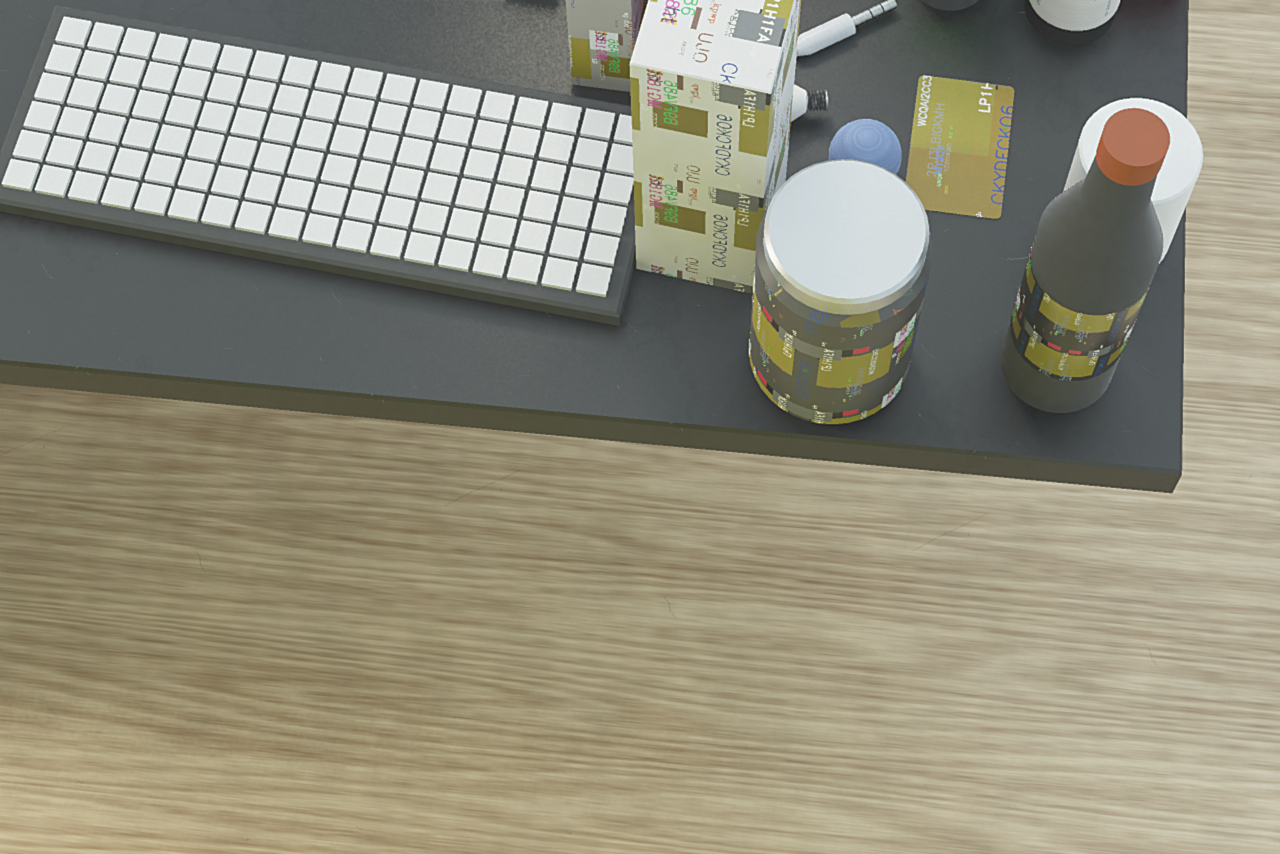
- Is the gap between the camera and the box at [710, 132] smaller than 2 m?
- Yes.
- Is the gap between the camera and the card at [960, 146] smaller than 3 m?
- Yes.
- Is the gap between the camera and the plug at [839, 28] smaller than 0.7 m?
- No.
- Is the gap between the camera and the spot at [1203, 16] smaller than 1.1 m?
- No.
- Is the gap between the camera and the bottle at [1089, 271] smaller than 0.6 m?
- No.
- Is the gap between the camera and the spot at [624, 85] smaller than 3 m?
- Yes.
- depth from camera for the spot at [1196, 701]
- Roughly 1.87 m from the viewpoint.
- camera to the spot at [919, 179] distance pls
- About 1.27 m from the camera.
